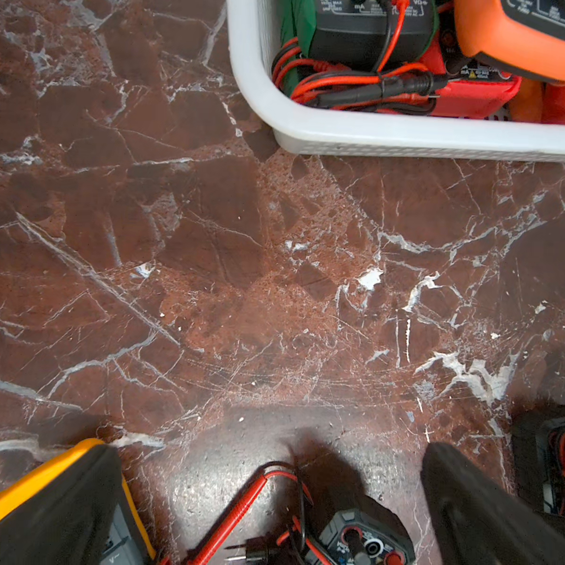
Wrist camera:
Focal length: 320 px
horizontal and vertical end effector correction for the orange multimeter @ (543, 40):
13.5 cm to the right / 11.7 cm up.
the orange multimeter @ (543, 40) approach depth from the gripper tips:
12.7 cm.
